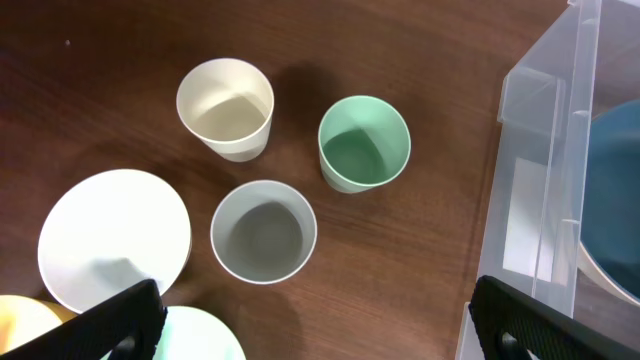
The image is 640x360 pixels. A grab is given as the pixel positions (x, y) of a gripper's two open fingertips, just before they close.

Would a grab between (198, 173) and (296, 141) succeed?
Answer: No

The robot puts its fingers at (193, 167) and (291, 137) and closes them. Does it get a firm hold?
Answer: No

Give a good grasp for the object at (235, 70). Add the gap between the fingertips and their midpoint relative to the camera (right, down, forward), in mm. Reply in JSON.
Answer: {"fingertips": [[199, 152], [281, 121]], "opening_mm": 90, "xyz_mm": [-84, -47, 340]}

